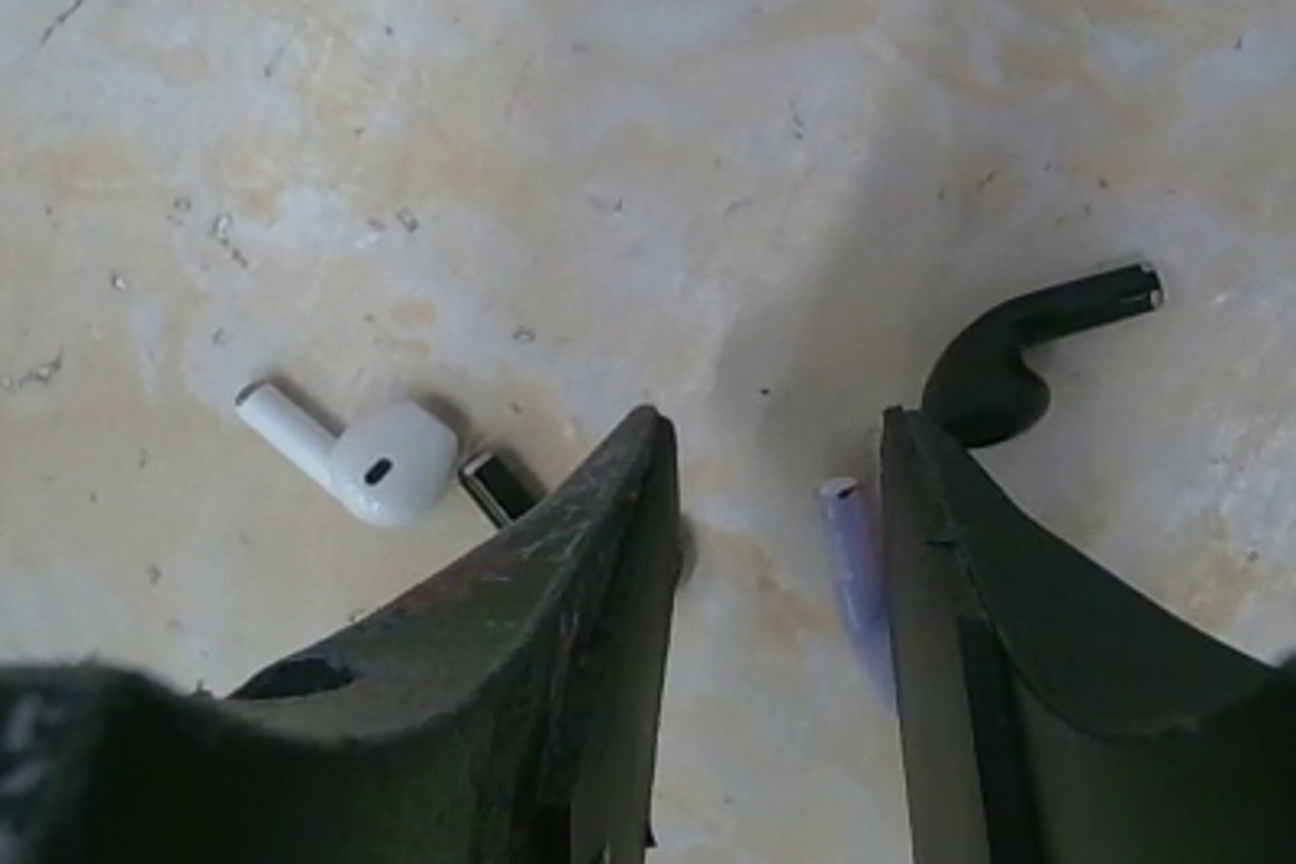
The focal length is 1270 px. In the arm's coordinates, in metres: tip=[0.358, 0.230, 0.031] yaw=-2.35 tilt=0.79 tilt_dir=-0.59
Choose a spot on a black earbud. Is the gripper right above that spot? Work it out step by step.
Black earbud: pixel (988, 394)
Where the gripper would land: (809, 403)
Error right in the picture: about 0.023 m
Error up in the picture: about 0.004 m
Picture right, in the arm's axes = (cos(yaw), sin(yaw)) = (cos(-2.35), sin(-2.35)) = (-0.703, -0.711)
Picture up, in the arm's axes = (-sin(yaw), cos(yaw)) = (0.711, -0.703)
Move = error right * picture right + error up * picture up = 0.023 * (-0.703, -0.711) + 0.004 * (0.711, -0.703) = (-0.013, -0.019) m
New position = tip + move = (0.358, 0.230) + (-0.013, -0.019) = (0.345, 0.211) m
Length of the move = sqrt((-0.013)^2 + (-0.019)^2) = 0.023 m
Lined up (within 0.02 m)? 0.023 >= 0.02, so no
